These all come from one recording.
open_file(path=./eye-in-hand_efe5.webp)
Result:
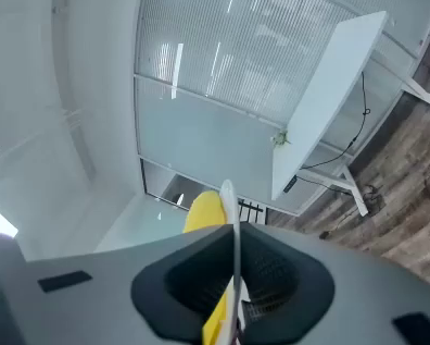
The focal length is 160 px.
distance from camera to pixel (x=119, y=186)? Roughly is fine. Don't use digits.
Three hundred three centimetres

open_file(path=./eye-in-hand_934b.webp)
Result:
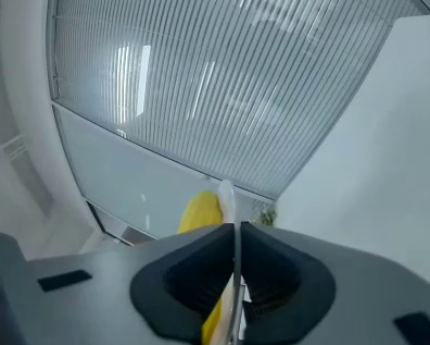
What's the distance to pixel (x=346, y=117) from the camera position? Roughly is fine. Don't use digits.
Forty-two centimetres

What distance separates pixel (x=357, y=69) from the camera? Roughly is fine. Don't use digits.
Thirty-five centimetres

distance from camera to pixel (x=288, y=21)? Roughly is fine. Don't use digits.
Thirty-three centimetres

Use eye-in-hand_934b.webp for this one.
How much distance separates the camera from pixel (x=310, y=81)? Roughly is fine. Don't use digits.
Forty-four centimetres

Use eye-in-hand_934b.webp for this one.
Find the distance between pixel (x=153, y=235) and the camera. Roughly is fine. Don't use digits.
One hundred fifty-nine centimetres

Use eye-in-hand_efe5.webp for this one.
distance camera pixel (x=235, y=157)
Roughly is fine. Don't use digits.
One hundred seventy-two centimetres

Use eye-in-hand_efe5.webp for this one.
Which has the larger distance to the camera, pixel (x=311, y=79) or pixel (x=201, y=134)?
Pixel (x=201, y=134)

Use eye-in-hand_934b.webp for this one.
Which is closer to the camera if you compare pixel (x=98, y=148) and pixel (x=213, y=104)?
Pixel (x=213, y=104)

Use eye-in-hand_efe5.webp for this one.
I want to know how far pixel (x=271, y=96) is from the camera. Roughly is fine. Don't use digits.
One hundred eighteen centimetres

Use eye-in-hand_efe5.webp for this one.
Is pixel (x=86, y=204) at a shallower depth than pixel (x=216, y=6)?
No

